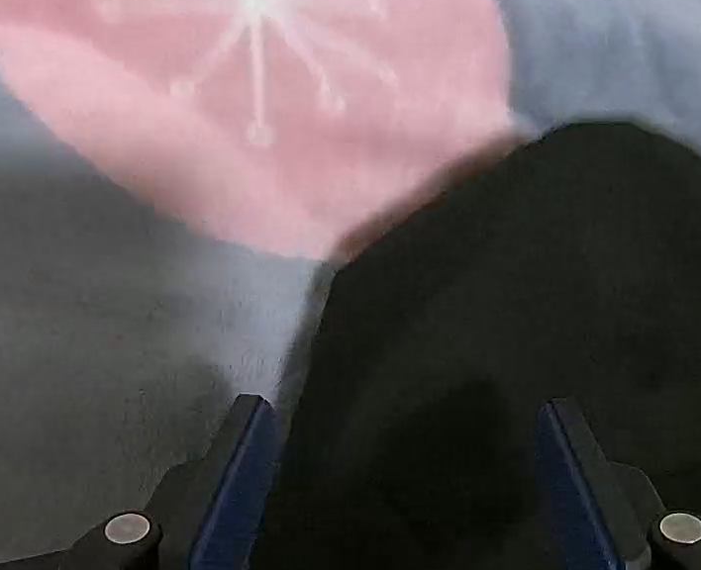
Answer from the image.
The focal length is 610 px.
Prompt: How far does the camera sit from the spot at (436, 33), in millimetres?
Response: That's 220mm.

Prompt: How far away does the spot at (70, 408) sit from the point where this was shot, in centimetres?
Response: That's 14cm.

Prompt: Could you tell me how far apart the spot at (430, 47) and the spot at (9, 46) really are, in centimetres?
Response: 15cm

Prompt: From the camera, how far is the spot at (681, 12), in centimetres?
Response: Maybe 30cm.

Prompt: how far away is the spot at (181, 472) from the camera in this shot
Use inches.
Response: About 4in.

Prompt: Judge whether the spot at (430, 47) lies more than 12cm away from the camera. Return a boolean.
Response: True

